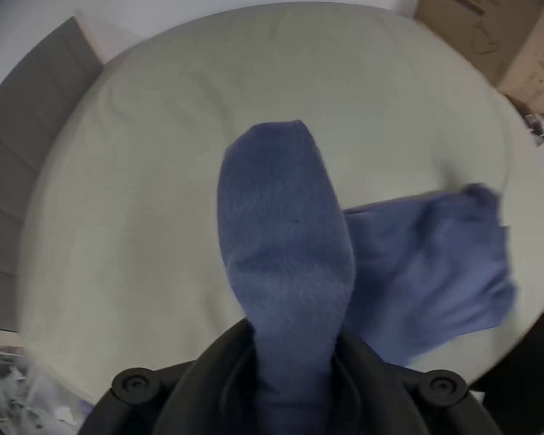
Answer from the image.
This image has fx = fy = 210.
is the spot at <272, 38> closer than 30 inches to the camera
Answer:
yes
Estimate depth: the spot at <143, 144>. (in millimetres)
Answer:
approx. 300 millimetres
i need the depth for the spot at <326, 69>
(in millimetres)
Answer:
approx. 308 millimetres
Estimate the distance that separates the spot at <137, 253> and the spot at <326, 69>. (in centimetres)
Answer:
approx. 42.9 centimetres
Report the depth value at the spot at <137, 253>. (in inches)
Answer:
approx. 9.2 inches
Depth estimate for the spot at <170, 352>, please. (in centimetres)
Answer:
approx. 19.0 centimetres
